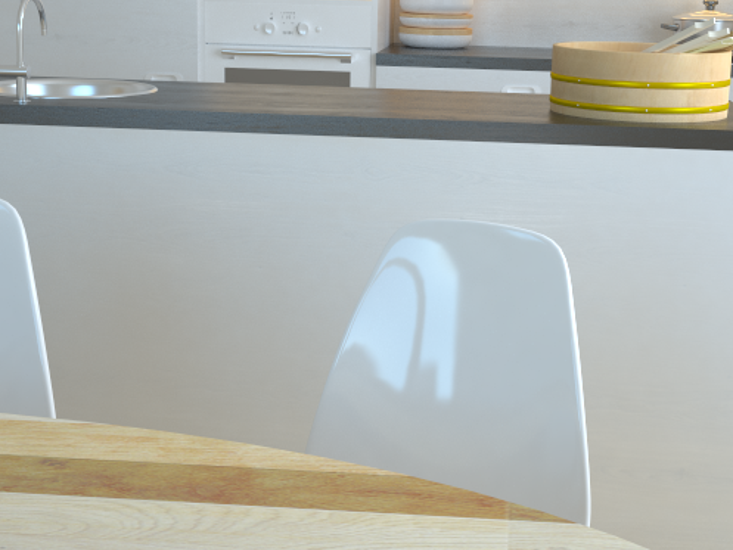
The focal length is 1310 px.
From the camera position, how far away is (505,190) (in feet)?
8.38

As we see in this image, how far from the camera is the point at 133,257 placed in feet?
8.77

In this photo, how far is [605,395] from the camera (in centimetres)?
263

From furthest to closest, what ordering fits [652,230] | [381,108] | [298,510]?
[381,108] → [652,230] → [298,510]

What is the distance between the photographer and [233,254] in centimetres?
265

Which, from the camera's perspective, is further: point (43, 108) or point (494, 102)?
point (494, 102)

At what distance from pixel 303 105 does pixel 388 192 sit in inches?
11.8

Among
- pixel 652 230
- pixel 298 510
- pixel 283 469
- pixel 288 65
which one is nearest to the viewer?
pixel 298 510

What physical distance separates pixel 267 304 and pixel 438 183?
43 centimetres

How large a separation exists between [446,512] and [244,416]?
4.88 ft

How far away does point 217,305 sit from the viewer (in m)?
2.68

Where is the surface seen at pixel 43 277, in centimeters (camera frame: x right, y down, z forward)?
(-66, 1, 271)

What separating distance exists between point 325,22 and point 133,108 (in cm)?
182

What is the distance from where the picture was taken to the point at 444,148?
255cm

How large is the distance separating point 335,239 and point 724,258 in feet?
2.53

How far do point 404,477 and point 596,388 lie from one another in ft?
4.37

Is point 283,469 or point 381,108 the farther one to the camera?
point 381,108

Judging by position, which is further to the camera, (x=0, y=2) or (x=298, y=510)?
(x=0, y=2)

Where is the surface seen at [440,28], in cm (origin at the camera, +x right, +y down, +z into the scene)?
(26, -87, 460)

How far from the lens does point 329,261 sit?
2628mm

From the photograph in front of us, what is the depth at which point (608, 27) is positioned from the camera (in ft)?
15.7

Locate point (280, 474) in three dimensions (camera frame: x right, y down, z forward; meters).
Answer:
(-0.09, 0.21, 1.37)

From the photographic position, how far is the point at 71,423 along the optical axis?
1505 millimetres
